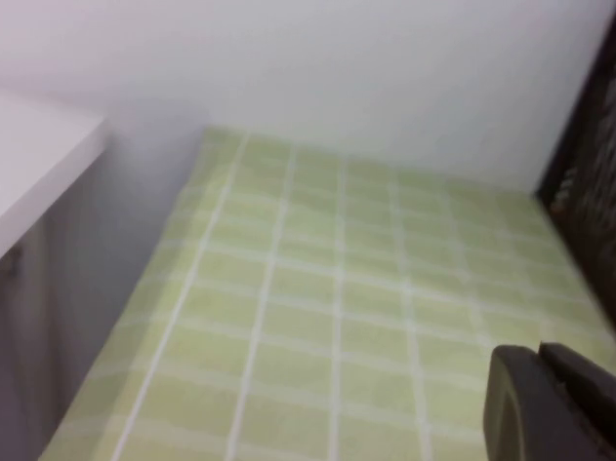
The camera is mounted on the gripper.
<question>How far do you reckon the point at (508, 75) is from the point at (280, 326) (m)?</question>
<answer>I'd say 0.365 m.</answer>
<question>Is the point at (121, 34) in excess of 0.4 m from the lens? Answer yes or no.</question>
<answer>yes</answer>
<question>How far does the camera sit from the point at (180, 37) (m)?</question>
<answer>The depth is 0.575 m.</answer>
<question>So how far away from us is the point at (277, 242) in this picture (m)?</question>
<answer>About 0.449 m from the camera.</answer>
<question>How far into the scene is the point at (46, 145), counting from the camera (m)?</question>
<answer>I'd say 0.531 m.</answer>
